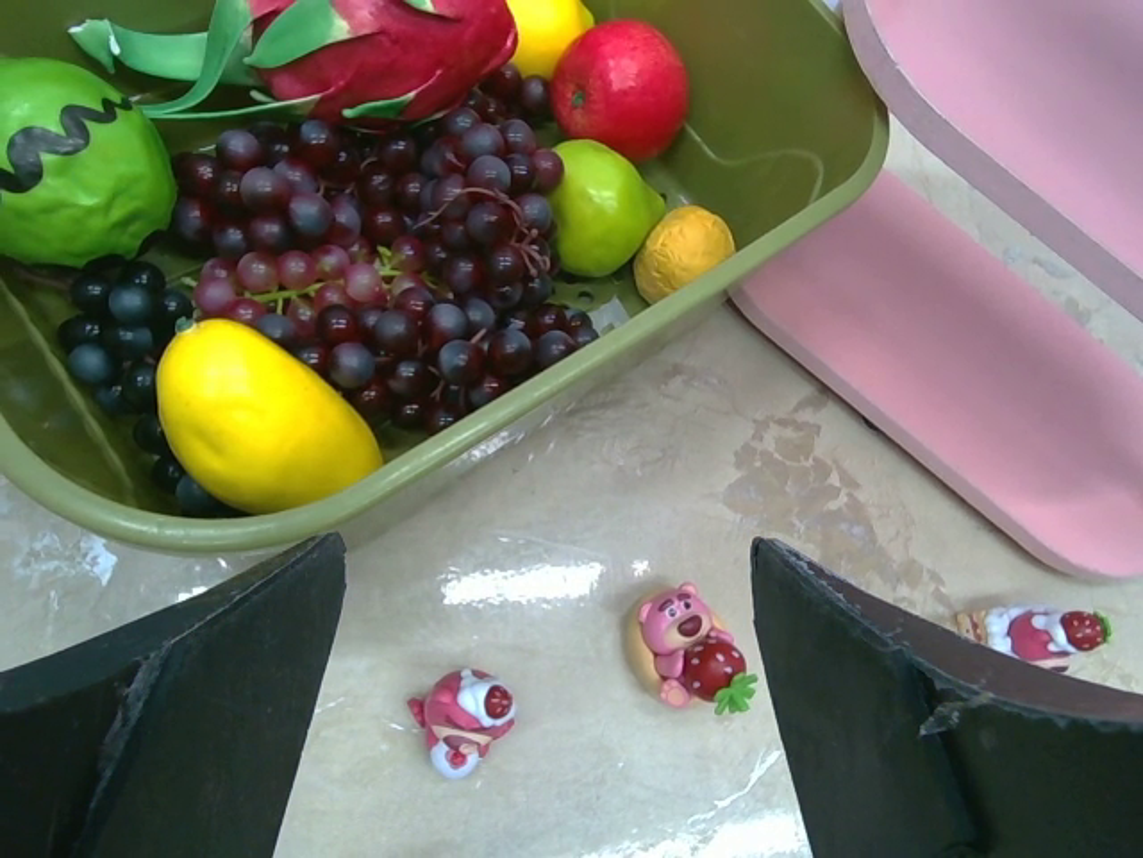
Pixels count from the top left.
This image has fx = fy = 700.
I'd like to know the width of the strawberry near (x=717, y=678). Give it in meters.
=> 0.037
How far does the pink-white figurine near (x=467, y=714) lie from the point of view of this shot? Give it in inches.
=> 11.5
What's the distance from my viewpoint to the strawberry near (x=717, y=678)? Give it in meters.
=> 0.328
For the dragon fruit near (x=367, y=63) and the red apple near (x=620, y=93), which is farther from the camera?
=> red apple
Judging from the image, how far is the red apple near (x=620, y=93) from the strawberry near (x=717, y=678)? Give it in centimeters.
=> 30.8
